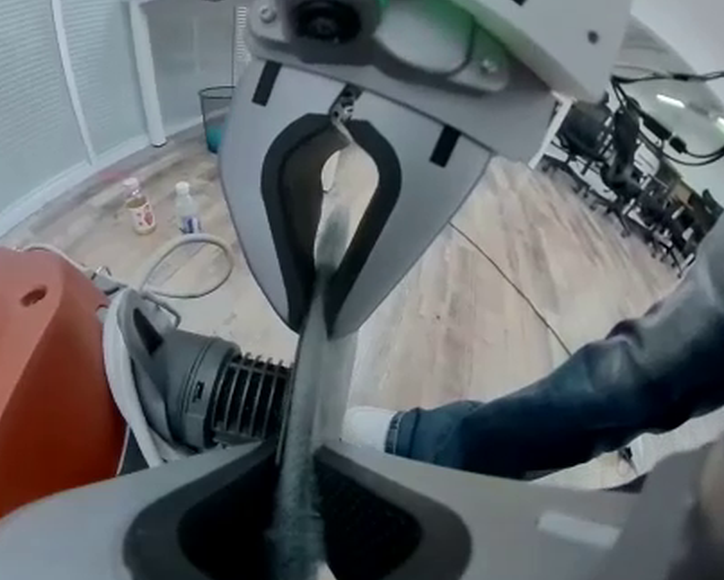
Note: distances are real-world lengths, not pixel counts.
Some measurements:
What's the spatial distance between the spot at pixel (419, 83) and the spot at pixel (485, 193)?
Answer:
about 163.5cm
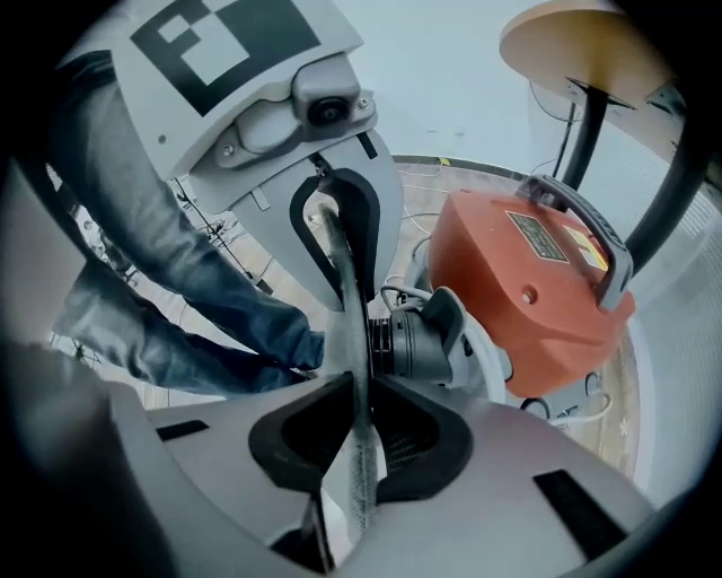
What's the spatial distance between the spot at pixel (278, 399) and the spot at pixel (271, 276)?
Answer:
about 80.8cm
